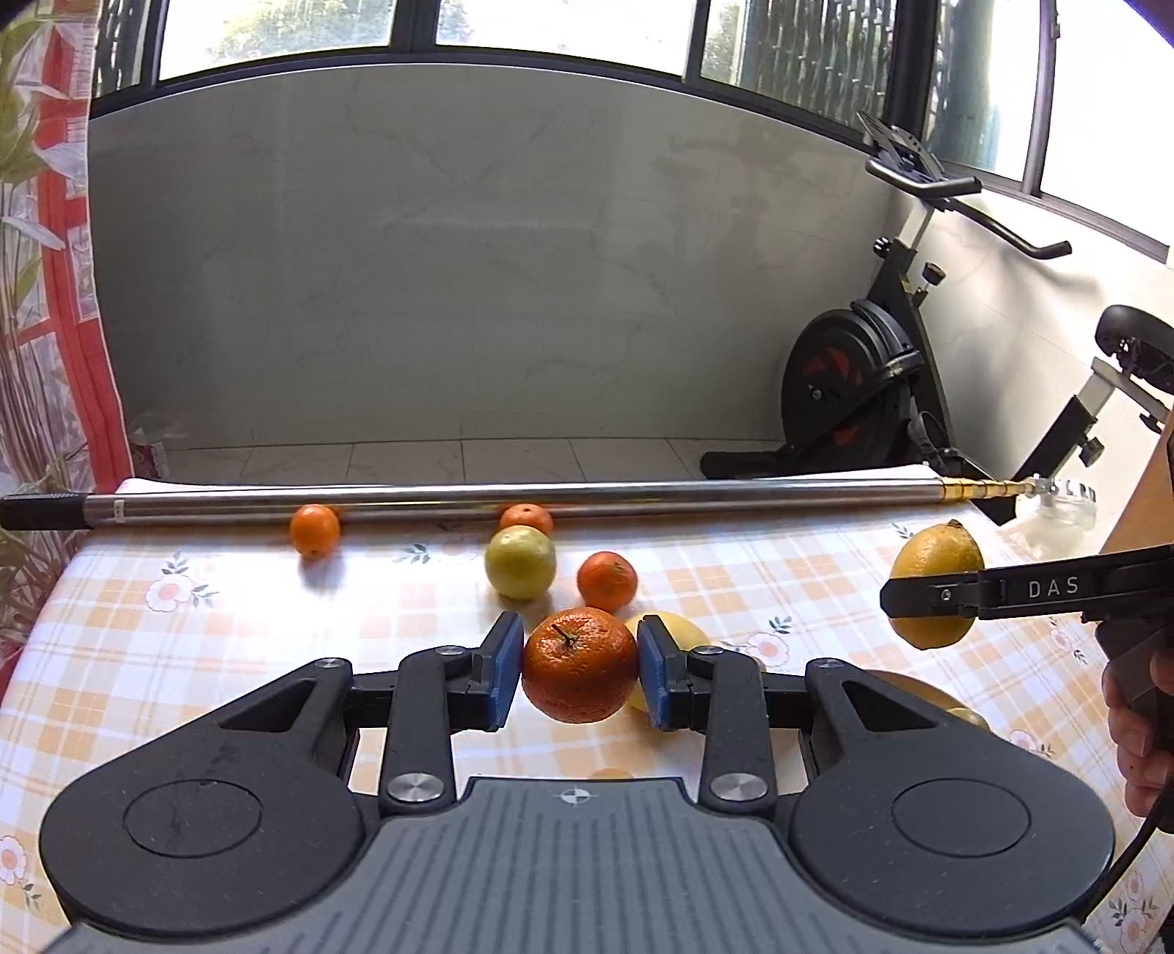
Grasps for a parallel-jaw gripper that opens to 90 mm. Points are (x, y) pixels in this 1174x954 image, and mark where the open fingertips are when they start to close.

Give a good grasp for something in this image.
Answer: [[471, 580], [567, 577]]

